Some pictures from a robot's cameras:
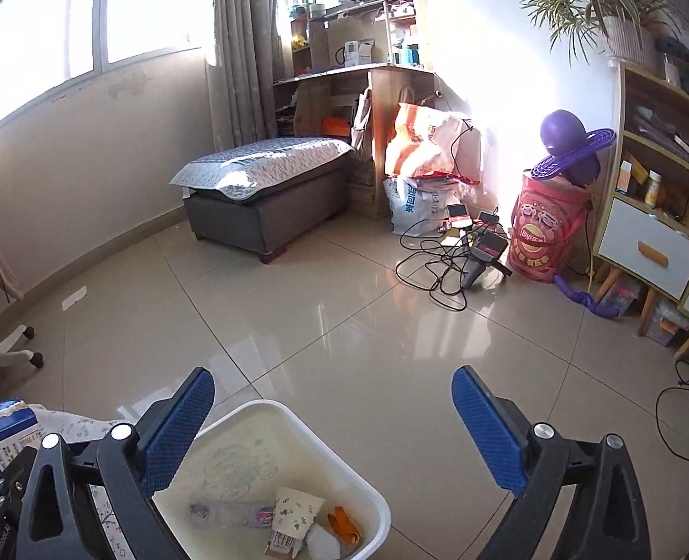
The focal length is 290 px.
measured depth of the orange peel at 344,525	340 mm
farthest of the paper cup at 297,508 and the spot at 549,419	the spot at 549,419
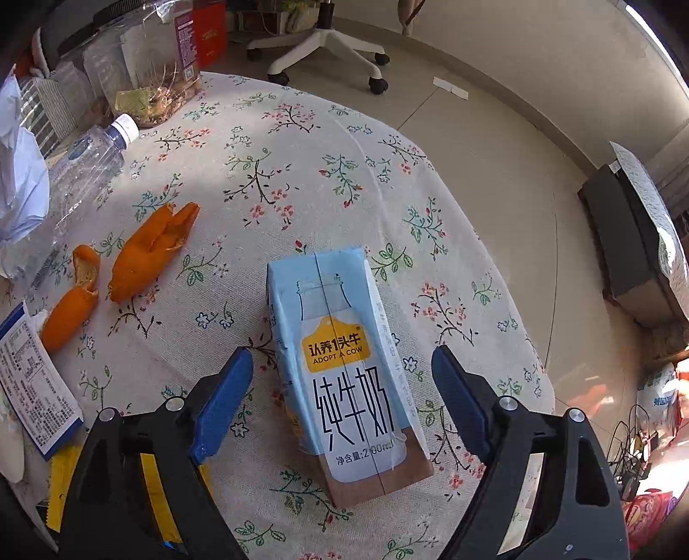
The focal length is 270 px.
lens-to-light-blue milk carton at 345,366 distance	105 mm
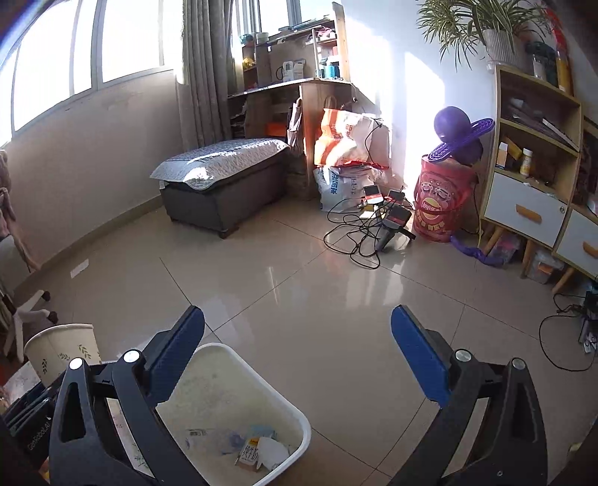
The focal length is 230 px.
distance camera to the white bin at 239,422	345 mm
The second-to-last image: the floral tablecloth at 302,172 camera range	184 mm
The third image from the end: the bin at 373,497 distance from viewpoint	216 mm
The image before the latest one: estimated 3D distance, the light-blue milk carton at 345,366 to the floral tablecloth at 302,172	143 mm
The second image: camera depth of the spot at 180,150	177 mm
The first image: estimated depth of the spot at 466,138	1037 mm
